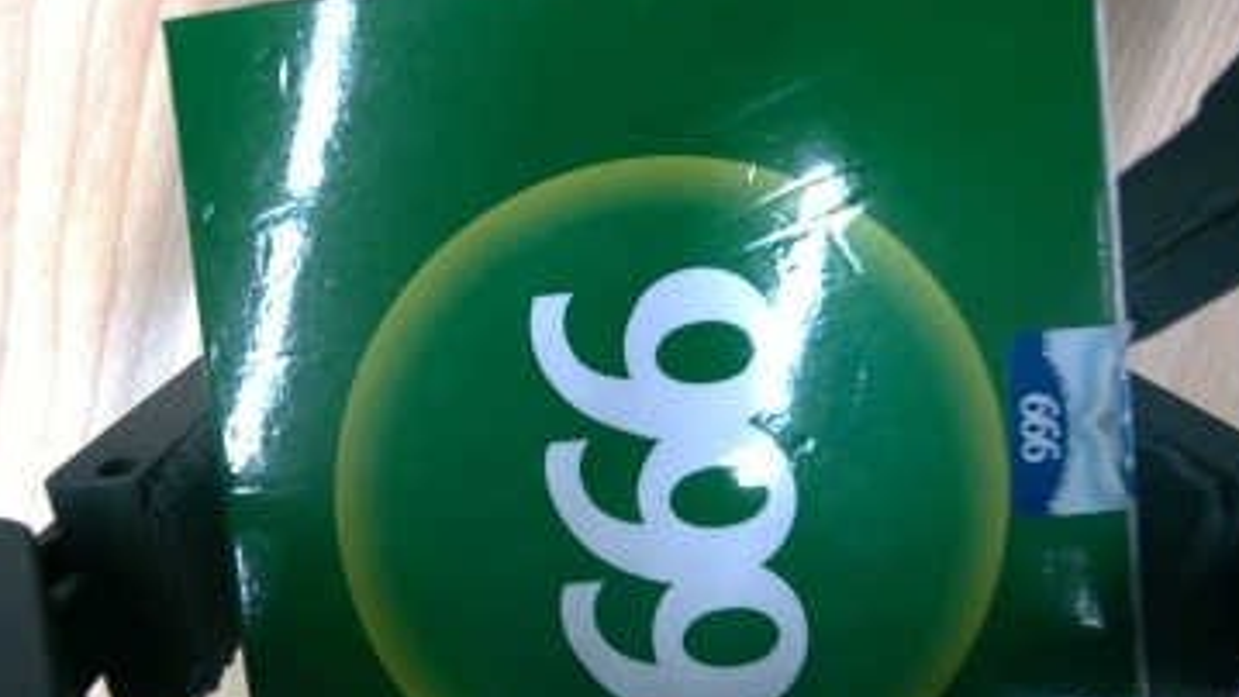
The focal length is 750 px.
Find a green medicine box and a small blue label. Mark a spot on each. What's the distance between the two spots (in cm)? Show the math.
Green medicine box: pixel (654, 232), depth ≈ 5.6 cm
Small blue label: pixel (1068, 367), depth ≈ 5.6 cm
Offset across the image ≈ 3.3 cm
Depth offset = 5.6 − 5.6 = 0.0 cm
Distance = √(offset across the image² + depth offset²) = √(3.3² + 0.0²) = 3.3 cm
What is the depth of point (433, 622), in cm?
6.1
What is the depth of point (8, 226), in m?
0.135
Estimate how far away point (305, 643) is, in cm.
6.2
